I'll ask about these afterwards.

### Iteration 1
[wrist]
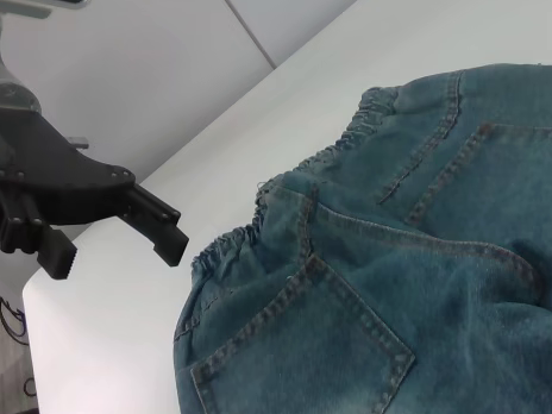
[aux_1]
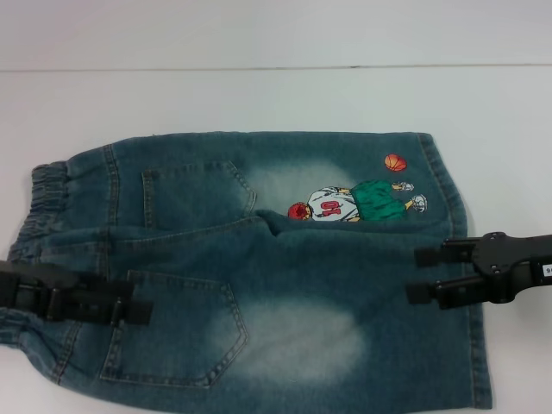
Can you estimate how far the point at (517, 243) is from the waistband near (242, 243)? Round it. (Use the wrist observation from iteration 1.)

My estimate is 25 centimeters.


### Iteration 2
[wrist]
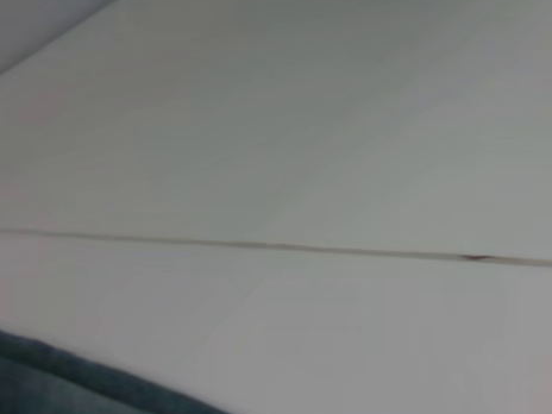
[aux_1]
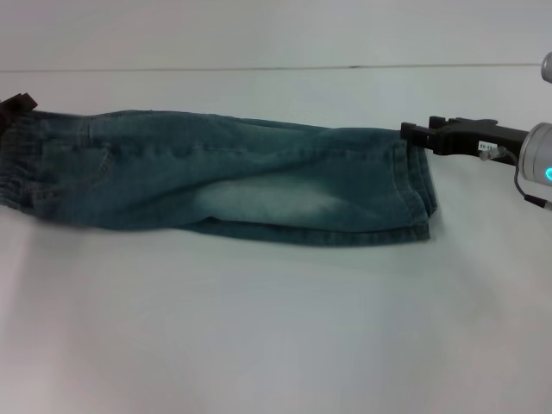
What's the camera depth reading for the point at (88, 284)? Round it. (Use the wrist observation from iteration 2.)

That's 44 centimeters.

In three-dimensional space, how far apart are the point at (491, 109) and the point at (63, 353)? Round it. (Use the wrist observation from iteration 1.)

Looks like 43 centimeters.


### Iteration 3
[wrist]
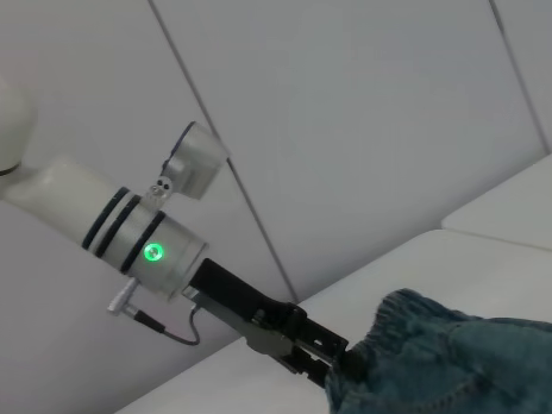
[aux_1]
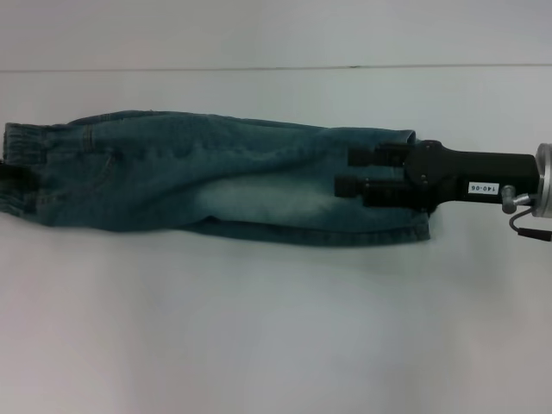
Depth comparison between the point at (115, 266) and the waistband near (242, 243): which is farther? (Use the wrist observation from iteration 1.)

My answer is the point at (115, 266).

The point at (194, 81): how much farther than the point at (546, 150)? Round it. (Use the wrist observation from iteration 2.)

It's 29 centimeters deeper.

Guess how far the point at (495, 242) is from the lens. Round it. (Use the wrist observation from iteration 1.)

I'd say 42 centimeters.

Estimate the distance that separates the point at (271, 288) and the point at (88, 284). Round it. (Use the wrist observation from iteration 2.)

The distance is about 13 centimeters.

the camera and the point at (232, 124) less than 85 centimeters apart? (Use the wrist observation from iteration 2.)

yes

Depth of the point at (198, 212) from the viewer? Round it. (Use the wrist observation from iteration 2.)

I'd say 47 centimeters.

